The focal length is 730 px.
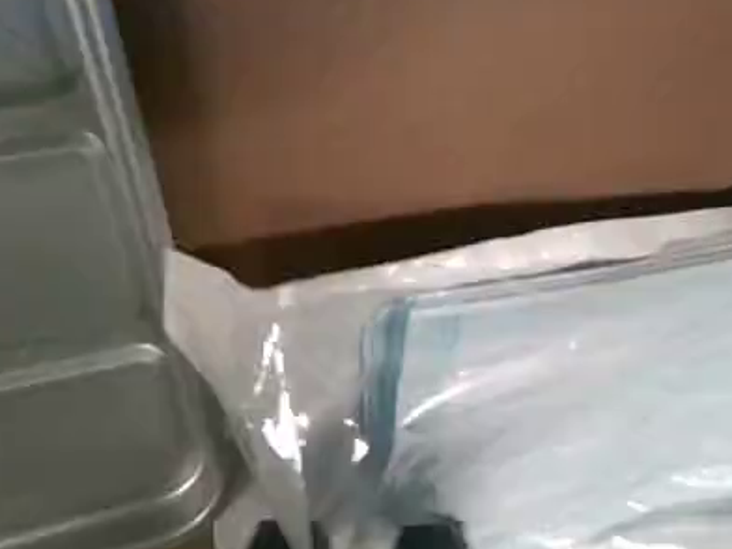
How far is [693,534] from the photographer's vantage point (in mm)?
189

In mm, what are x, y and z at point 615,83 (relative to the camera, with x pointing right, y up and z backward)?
(50, 38, -145)

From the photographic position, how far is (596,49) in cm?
14.1

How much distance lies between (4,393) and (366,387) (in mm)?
69

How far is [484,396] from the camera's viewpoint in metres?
0.148

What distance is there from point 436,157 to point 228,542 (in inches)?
3.94

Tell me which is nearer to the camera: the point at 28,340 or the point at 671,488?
the point at 28,340

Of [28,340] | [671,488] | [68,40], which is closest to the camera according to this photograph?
[68,40]

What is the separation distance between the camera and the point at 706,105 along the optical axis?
0.505ft

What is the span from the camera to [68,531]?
15.8 cm

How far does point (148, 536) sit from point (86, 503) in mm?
16

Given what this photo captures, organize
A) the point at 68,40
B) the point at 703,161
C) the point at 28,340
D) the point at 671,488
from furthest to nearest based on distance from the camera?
the point at 671,488 > the point at 703,161 > the point at 28,340 > the point at 68,40

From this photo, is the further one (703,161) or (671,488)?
(671,488)

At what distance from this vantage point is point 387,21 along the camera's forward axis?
127 mm

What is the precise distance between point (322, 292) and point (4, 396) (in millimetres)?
63

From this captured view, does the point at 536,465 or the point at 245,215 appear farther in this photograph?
the point at 536,465

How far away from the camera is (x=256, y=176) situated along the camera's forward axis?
0.134 metres

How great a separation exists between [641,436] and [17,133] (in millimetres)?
145

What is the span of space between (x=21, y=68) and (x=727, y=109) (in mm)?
137

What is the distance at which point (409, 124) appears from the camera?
5.41 inches

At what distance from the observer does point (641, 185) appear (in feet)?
0.524

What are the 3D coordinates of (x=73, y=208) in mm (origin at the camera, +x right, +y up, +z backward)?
(-49, 11, -126)

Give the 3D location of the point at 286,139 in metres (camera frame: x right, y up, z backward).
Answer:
(-0.014, 0.024, -0.132)
